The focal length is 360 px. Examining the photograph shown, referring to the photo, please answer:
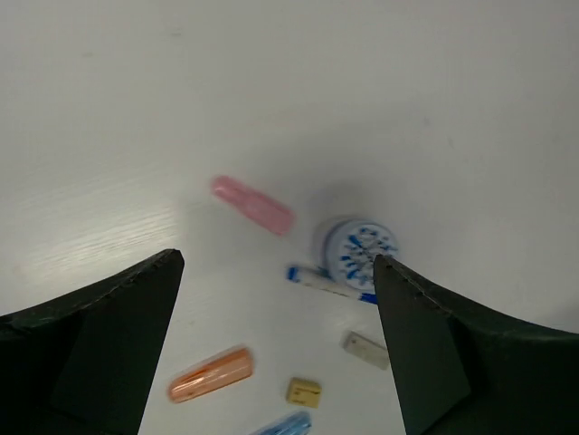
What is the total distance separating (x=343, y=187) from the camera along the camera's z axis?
0.37 meters

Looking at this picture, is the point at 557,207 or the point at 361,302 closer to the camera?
the point at 361,302

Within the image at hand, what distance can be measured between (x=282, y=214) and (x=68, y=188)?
7.87 inches

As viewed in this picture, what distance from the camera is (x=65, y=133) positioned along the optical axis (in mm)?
319

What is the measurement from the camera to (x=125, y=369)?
4.07 inches

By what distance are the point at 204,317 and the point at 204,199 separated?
11.6 cm

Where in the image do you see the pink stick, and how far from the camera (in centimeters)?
[253,205], 34.6 centimeters

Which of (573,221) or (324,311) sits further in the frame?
(573,221)

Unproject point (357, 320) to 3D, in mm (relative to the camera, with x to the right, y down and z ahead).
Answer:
(74, 107, 383)

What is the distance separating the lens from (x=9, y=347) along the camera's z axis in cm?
6.1

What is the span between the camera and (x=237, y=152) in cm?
35.0

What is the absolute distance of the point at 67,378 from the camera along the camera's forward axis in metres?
0.08

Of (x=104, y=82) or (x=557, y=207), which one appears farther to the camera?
(x=557, y=207)

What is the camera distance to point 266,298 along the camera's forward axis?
1.188ft

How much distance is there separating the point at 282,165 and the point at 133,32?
0.609 feet

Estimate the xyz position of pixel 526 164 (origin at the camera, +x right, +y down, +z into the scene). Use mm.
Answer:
(282, -67, 418)

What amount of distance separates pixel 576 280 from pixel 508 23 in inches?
12.71

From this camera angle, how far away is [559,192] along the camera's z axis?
430mm
